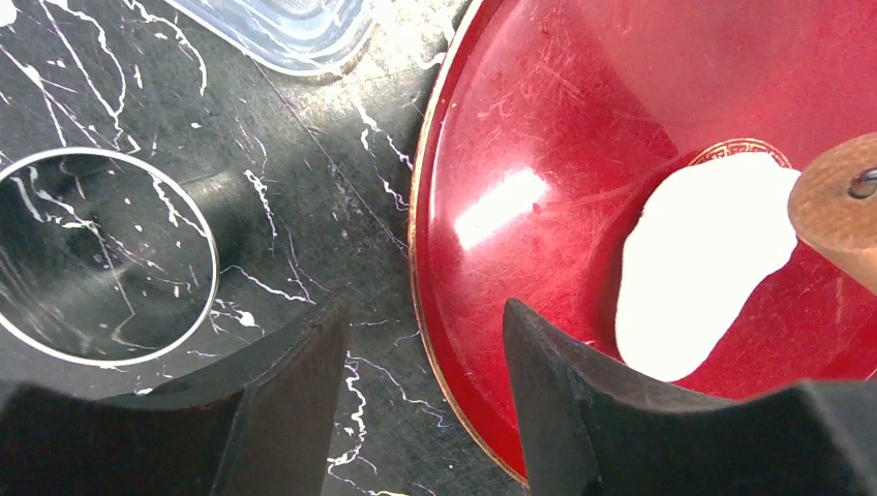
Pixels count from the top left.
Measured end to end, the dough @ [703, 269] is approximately 10.4 cm.
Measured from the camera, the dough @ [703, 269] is 19.2 cm away.
